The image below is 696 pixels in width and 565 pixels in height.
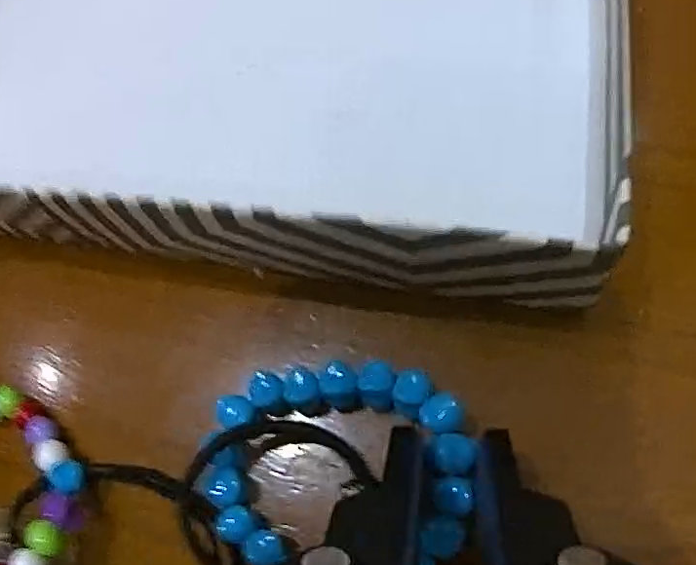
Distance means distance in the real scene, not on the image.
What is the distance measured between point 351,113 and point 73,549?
0.484 feet

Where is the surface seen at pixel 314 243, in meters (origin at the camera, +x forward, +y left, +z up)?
(0.132, 0.007, 0.009)

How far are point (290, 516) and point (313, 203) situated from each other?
8.4 cm

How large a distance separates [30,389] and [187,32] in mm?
139

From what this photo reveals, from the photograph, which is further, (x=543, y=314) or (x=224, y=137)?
(x=224, y=137)

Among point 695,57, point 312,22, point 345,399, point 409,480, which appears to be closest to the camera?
point 409,480

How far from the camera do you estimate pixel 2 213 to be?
162 mm

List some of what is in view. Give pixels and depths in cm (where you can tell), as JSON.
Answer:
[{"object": "white floor", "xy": [247, 98], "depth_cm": 18.8}, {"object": "blue bead bracelet", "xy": [335, 388]}]

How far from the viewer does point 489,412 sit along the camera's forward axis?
0.13 m

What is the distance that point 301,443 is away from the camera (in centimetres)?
13.9

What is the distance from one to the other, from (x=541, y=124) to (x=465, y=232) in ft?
0.23

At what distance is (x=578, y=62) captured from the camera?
17.0 centimetres

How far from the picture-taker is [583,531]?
117 mm

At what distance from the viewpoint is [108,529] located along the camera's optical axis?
0.458 feet

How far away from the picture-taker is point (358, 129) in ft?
0.57

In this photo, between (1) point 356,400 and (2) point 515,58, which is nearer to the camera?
(1) point 356,400

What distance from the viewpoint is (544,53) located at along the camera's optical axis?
6.87 inches

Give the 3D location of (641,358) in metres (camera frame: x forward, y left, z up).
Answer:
(0.131, -0.070, -0.019)
